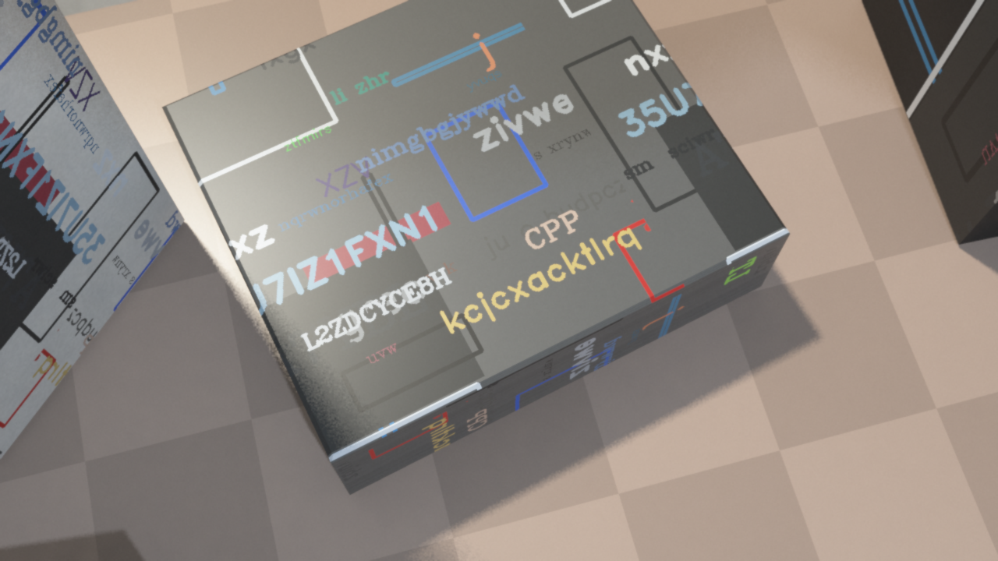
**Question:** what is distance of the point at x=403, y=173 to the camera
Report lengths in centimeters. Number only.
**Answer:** 20.1

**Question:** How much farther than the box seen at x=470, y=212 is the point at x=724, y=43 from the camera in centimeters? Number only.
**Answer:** 4.2

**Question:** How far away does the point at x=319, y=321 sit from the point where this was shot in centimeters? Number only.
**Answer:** 19.1

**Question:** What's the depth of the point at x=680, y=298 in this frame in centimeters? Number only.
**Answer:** 20.0

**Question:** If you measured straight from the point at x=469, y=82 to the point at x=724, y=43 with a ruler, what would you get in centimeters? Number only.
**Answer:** 6.2

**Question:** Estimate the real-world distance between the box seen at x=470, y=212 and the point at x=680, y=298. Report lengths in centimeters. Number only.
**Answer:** 3.8

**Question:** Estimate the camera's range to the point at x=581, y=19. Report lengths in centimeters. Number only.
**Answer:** 21.3

